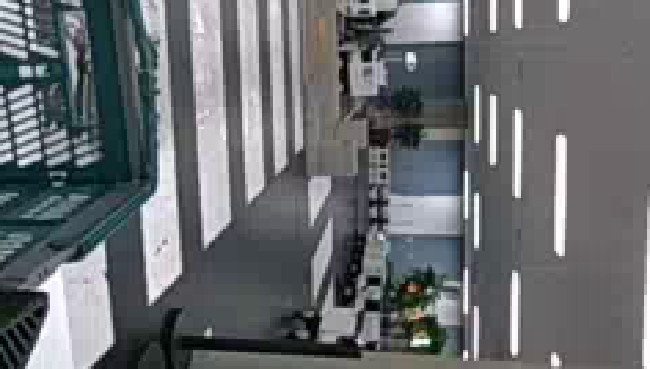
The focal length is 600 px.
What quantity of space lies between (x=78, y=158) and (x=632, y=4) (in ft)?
15.377

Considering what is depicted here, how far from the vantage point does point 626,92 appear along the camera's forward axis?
4.496 metres

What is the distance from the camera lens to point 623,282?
4.682m

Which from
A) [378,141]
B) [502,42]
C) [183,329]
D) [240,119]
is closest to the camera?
[183,329]

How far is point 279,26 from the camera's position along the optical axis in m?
5.207

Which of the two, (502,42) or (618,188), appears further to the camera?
(502,42)

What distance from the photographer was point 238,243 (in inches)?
157.10

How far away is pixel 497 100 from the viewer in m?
10.174

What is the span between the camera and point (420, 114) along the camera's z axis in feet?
43.298

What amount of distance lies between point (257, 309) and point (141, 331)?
2050 mm

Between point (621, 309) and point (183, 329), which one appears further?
point (621, 309)

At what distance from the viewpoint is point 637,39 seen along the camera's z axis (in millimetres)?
4226

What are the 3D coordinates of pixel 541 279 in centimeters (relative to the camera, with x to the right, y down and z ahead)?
(248.3, 108.2, 731.4)

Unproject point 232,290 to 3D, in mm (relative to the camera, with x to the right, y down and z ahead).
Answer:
(-606, 681, 3914)

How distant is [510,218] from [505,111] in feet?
5.462

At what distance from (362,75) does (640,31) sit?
5229 mm

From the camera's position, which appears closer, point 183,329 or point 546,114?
point 183,329

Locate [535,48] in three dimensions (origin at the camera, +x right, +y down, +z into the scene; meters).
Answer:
(2.532, -1.665, 7.348)

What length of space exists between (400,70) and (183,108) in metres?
10.733

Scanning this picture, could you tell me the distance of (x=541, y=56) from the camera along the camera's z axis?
277.70 inches

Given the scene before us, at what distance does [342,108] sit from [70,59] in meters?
9.152

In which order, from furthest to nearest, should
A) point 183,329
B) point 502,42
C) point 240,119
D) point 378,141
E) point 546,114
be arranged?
1. point 378,141
2. point 502,42
3. point 546,114
4. point 240,119
5. point 183,329

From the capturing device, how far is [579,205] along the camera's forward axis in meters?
5.722
